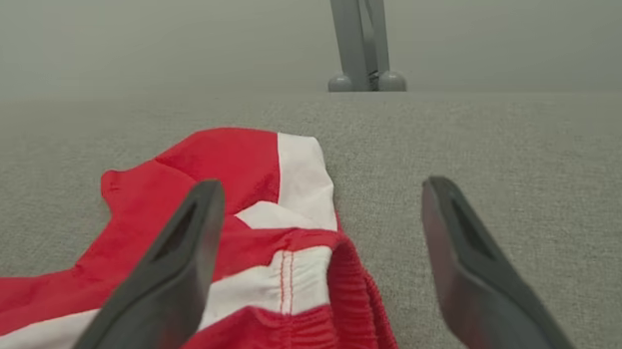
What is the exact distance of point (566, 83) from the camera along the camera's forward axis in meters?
0.615

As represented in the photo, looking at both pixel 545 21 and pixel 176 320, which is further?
pixel 545 21

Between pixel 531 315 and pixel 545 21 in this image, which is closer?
pixel 531 315

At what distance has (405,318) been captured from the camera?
0.224 m

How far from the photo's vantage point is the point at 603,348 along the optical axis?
200 mm

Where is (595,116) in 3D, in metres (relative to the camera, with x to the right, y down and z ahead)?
(0.193, -0.039, 0.329)

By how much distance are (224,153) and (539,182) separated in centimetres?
18.5

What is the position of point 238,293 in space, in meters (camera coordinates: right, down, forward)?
(-0.023, 0.037, 0.162)

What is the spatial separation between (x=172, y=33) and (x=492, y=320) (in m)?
0.764

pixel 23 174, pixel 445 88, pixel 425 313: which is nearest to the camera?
pixel 425 313

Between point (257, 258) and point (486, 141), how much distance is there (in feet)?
0.679

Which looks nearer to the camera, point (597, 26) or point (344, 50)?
point (597, 26)

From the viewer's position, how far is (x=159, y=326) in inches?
3.03

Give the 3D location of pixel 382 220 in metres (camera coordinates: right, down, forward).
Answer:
(0.039, 0.025, 0.274)

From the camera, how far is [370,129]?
1.178ft

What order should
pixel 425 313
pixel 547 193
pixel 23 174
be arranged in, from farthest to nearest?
pixel 23 174, pixel 547 193, pixel 425 313

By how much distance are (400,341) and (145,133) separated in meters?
0.284

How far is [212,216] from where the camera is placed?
98mm

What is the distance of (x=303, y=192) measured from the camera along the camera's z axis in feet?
0.938

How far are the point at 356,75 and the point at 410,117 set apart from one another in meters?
0.363

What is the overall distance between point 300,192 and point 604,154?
0.604ft

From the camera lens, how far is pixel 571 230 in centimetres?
24.7

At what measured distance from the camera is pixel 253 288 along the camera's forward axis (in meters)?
0.161
